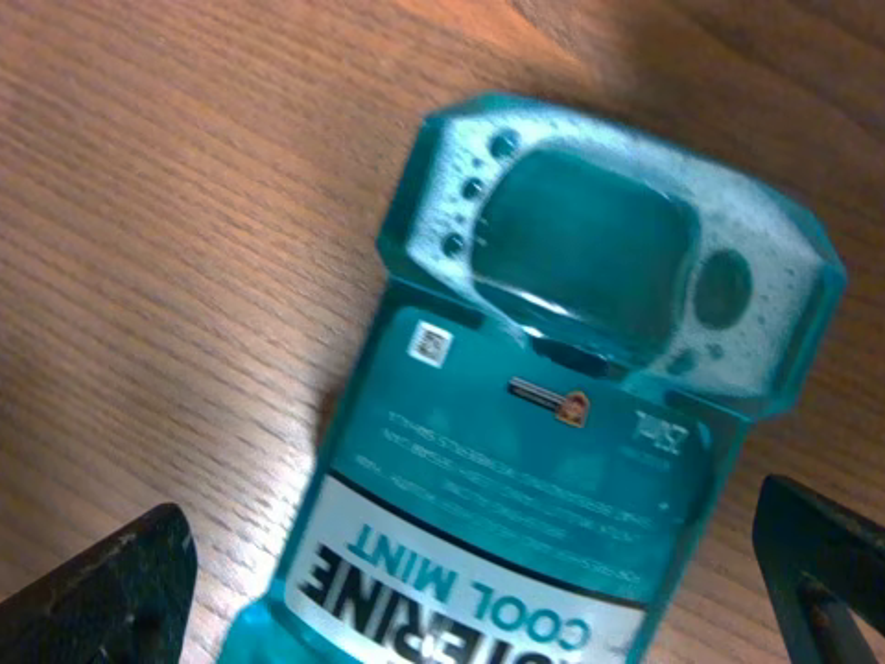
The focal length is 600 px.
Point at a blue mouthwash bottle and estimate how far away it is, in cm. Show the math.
Location: (616, 283)
Edges: (357, 369), (712, 503)
Span in the image = sqrt((712 - 357)^2 + (503 - 369)^2) = 379 px
Physical span ≈ 6.4 cm
Depth = focal length * physical span / span in the image = 600 * 6.4 / 379 = 10.1 cm
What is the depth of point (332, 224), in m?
0.132
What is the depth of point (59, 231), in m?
0.136
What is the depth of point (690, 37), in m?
0.128
